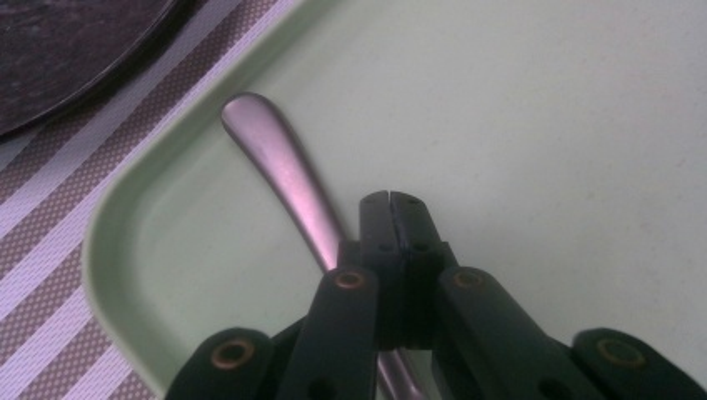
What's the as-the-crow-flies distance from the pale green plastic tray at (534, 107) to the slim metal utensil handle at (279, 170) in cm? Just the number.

8.7

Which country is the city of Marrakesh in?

Morocco

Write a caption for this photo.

A black gripper hovers over a metal utensil lying on a pale green tray.

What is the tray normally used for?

Carrying or holding items

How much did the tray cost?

I can't tell the tray's price from the photo.

